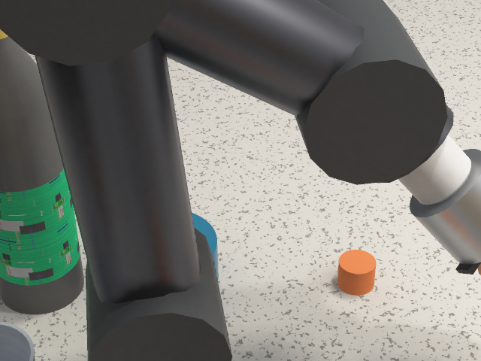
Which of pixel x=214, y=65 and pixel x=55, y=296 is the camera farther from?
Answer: Pixel x=55, y=296
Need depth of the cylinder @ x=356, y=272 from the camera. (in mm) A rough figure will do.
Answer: 965 mm
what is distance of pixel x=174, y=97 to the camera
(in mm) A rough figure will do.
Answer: 1307 mm
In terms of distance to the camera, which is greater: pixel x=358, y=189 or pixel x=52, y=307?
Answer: Pixel x=358, y=189
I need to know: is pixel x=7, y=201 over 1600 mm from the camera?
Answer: No
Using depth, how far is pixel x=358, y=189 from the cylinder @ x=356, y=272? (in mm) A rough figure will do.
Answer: 186 mm
